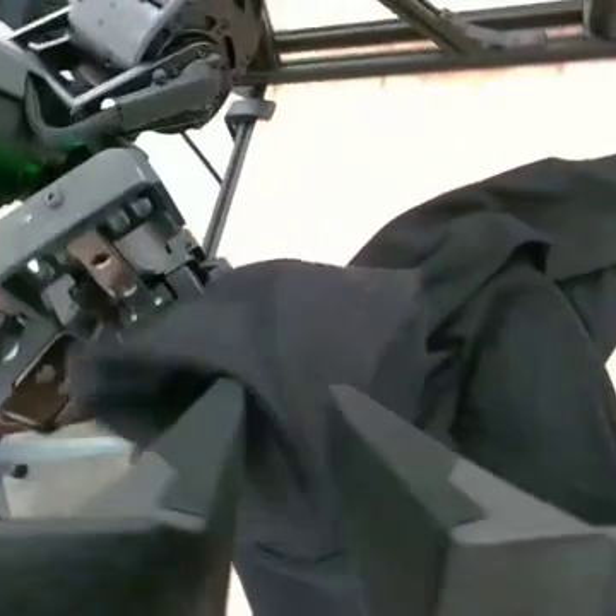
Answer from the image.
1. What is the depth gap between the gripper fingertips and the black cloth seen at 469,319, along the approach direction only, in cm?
About 27.9 cm
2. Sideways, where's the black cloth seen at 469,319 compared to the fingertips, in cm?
16.0 cm right
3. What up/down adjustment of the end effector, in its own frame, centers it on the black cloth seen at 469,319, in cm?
8.9 cm down
